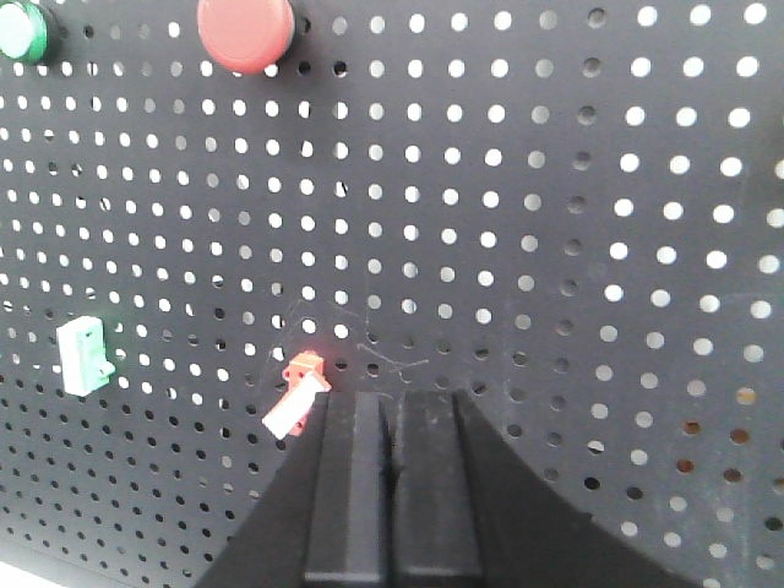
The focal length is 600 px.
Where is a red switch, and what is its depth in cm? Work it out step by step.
Location: (246, 36)
Opposite edges: (201, 37), (292, 37)
Span in pixels = 292 - 201 = 91 px
Real span ≈ 3.7 cm
Depth = focal length × real span / span in pixels = 600 × 3.7 / 91 = 24.4 cm
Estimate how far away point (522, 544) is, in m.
0.067
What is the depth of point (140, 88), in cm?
27.8
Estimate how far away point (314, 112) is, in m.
0.250
